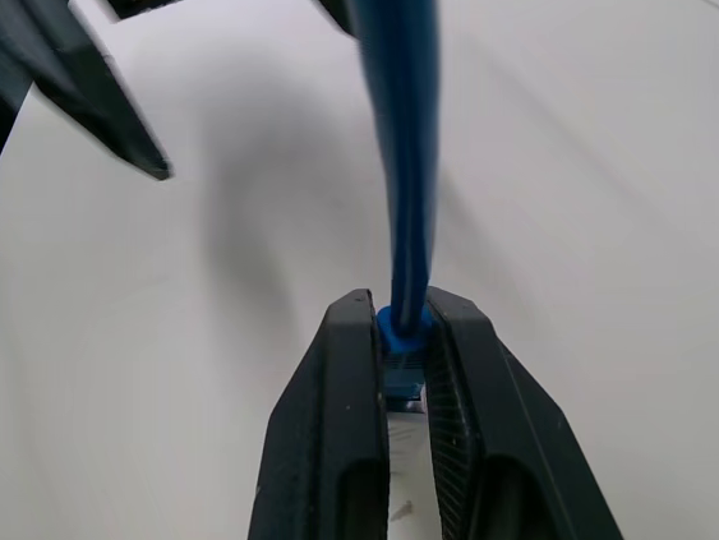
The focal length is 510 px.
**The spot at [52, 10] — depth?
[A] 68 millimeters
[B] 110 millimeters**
[B] 110 millimeters

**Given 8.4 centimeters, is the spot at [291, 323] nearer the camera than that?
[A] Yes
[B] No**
[B] No

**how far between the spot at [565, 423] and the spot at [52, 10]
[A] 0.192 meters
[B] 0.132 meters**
[B] 0.132 meters

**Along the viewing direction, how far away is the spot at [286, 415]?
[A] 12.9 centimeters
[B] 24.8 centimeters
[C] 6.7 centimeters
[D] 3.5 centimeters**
[C] 6.7 centimeters

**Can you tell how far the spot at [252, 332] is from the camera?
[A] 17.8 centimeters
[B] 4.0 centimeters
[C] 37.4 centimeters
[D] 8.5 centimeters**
[A] 17.8 centimeters

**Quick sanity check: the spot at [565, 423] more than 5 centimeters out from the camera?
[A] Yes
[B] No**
[A] Yes

